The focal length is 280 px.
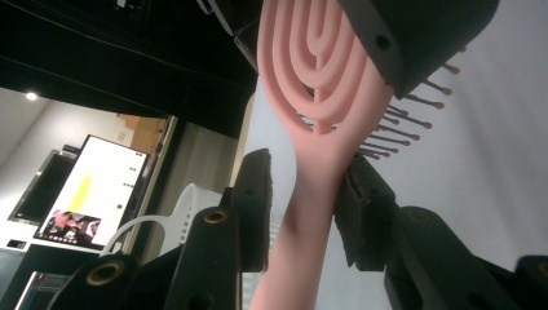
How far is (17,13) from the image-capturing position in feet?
3.596

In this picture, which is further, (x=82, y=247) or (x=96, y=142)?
(x=96, y=142)

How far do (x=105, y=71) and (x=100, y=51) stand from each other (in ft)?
0.330

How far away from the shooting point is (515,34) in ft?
0.468

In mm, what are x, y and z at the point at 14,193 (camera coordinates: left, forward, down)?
(2268, 2430, 332)

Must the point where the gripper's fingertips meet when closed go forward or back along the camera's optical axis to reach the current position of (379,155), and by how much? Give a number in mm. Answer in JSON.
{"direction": "forward", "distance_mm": 80}

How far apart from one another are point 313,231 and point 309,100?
0.043m

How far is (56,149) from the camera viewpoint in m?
2.731

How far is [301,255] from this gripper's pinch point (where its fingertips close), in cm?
3.3

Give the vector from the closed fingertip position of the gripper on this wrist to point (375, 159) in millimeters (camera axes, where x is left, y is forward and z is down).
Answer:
(-61, 82, -4)

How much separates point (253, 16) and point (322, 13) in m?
0.045

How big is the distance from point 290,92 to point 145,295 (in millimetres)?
74

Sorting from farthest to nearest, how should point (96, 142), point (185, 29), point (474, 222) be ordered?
point (96, 142)
point (185, 29)
point (474, 222)

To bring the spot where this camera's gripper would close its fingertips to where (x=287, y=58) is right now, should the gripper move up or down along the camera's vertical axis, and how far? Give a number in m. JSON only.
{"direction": "up", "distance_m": 0.042}

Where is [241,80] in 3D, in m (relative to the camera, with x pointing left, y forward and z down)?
(0.175, 1.450, -0.385)

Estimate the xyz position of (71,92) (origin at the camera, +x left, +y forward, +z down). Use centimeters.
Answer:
(96.8, 132.6, -29.9)

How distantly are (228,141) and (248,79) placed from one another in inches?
16.00

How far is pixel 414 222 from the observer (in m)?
0.067

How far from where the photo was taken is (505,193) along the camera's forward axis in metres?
0.122

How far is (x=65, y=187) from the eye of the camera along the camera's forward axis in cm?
147.4

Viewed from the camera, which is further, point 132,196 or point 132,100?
point 132,196

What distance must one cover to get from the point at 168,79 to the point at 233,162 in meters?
0.582

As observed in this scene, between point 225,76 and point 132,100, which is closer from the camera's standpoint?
point 132,100

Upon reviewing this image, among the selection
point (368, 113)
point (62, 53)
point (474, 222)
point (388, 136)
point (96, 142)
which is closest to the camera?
point (368, 113)

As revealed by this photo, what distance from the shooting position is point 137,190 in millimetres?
1666

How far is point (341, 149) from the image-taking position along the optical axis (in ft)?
0.275

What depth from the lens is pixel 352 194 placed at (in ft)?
0.255
